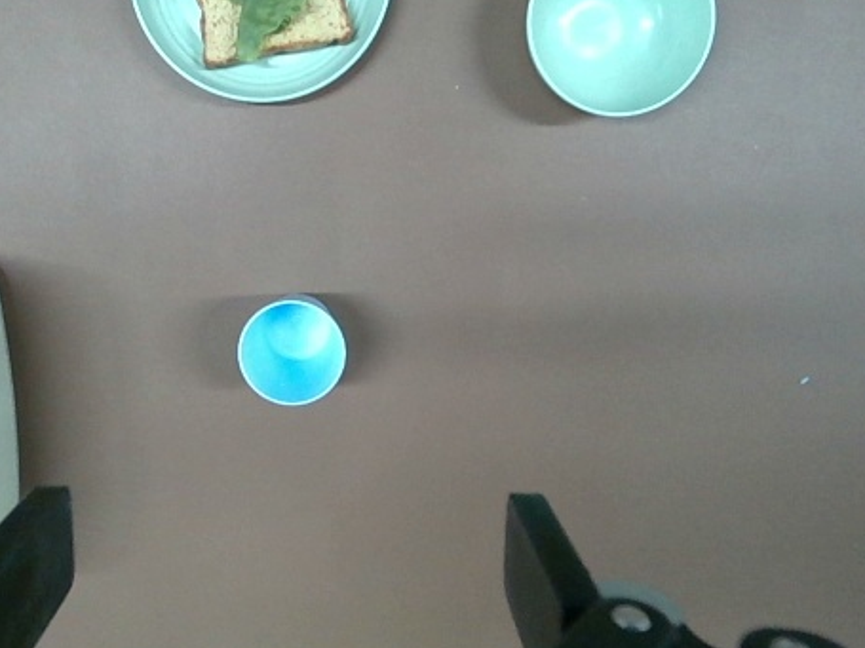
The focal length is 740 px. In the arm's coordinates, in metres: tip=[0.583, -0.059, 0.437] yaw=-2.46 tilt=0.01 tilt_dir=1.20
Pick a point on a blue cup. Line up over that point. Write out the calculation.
Blue cup: at (289, 346)
Where the gripper would land: (327, 282)
Offset right in the image ≈ -0.032 m
Offset up in the image ≈ -0.050 m
Image right, in the arm's axes = (cos(yaw), sin(yaw)) = (cos(-2.46), sin(-2.46)) = (-0.777, -0.630)
Image up, in the arm's axes = (-sin(yaw), cos(yaw)) = (0.630, -0.777)
Move = offset right · image right + offset up · image up = -0.032 · (-0.777, -0.630) + (-0.050) · (0.630, -0.777) = (-0.007, 0.059) m
Goal = tip + move = (0.583, -0.059) + (-0.007, 0.059) = (0.576, 0.000) m
Length of the move = √((-0.007)² + 0.059²) = 0.059 m
Lined up to begin with (within 0.02 m)? 0.059 ≥ 0.02, so no
